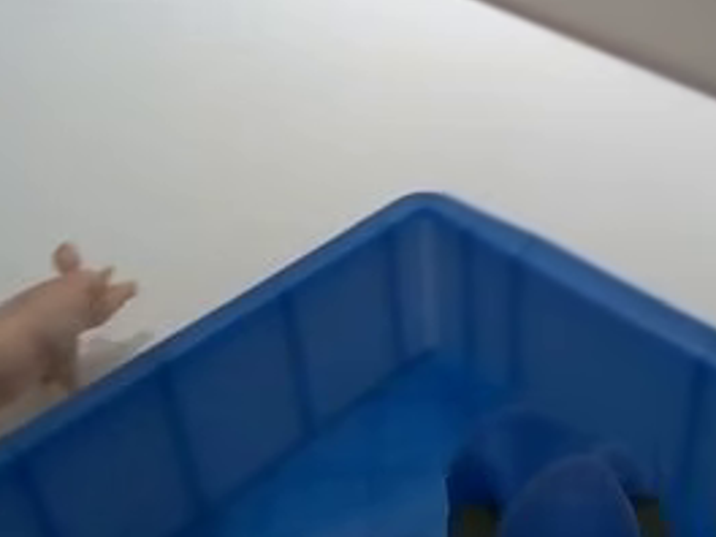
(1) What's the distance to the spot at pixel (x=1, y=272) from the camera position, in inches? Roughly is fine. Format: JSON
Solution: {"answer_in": 20}
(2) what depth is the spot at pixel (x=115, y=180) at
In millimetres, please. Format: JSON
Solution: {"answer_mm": 547}
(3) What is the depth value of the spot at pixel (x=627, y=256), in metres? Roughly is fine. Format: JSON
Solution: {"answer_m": 0.47}
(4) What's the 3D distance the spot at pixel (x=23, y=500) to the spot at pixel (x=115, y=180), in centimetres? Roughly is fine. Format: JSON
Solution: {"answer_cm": 26}
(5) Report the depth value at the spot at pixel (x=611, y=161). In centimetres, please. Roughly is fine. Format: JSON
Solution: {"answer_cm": 52}
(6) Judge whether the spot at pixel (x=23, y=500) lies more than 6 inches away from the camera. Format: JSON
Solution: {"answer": true}
